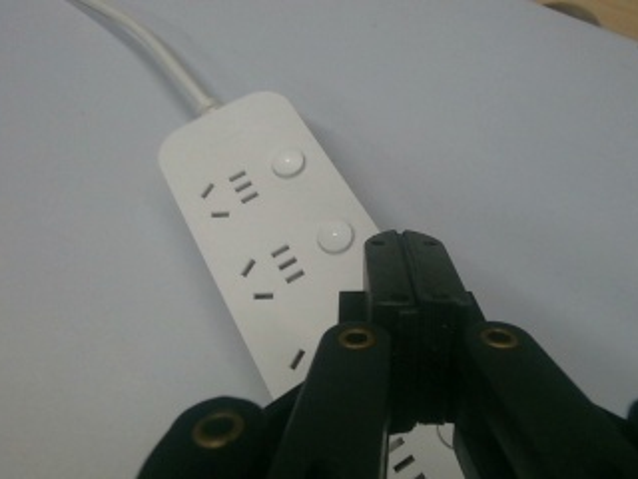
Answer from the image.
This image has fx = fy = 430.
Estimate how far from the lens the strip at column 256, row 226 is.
Around 18.2 cm.

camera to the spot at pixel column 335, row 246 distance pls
Around 17.3 cm.

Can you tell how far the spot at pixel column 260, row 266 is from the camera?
Around 17.4 cm.

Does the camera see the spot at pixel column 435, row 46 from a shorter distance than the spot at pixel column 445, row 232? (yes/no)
No.

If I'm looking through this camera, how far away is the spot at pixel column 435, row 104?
Around 23.5 cm.

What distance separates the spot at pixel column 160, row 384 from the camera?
Around 19.2 cm.

